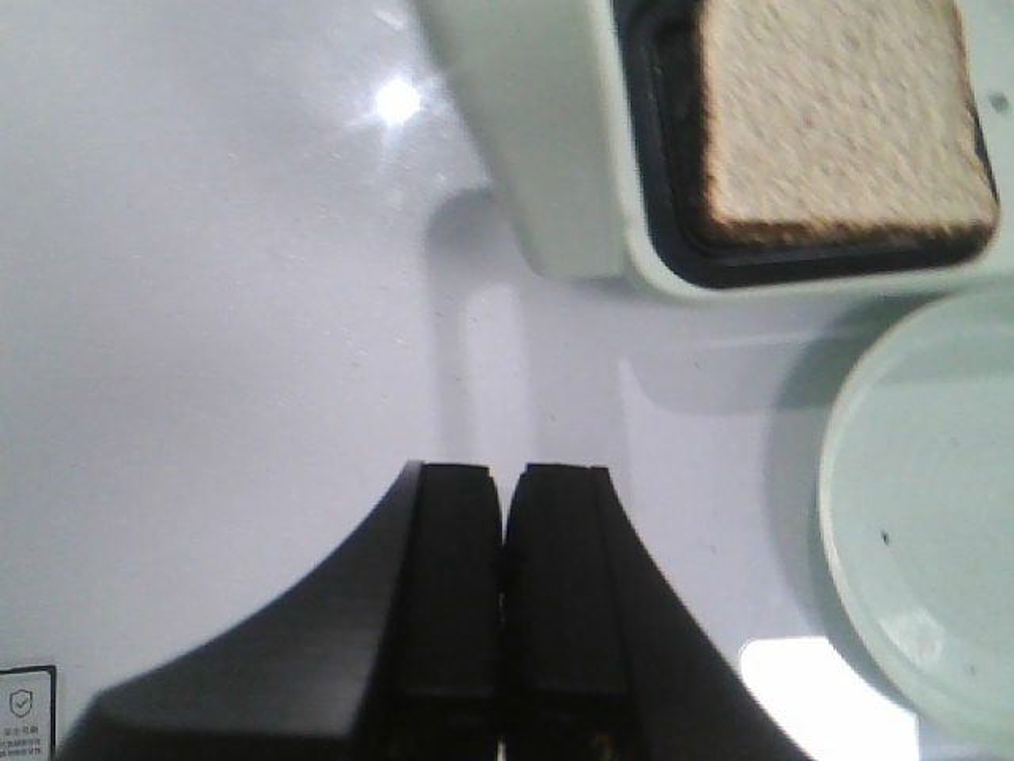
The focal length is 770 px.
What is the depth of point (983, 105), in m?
0.317
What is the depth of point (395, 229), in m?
0.365
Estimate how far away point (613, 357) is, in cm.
35.5
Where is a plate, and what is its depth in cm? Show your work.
Pixel: (916, 458)
Edges: (916, 313), (916, 706)
Size in the image = 706 - 313 = 393 px
Physical size ~ 16.2 cm
Depth = focal length * physical size / size in the image = 770 * 16.2 / 393 = 31.7 cm
